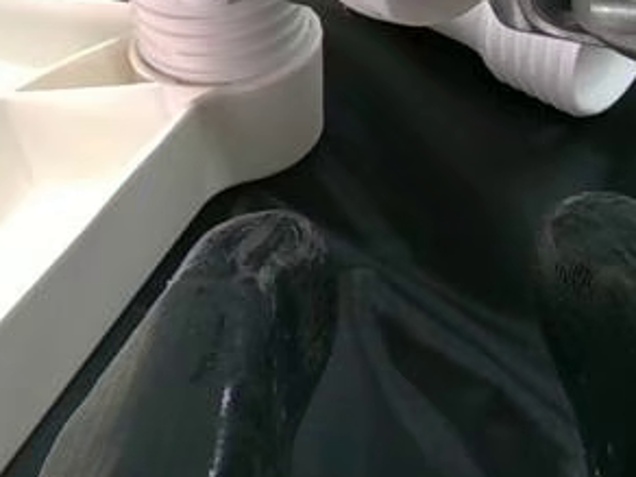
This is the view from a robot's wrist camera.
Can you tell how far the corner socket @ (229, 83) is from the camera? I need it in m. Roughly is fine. It's about 0.24 m away.
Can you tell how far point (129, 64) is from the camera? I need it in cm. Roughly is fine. I'd estimate 26 cm.
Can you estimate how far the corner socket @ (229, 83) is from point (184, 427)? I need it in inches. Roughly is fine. Just about 8 in.
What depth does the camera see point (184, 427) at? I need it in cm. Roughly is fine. Approximately 6 cm.
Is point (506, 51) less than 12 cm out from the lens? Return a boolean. false
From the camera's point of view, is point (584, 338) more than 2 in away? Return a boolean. true
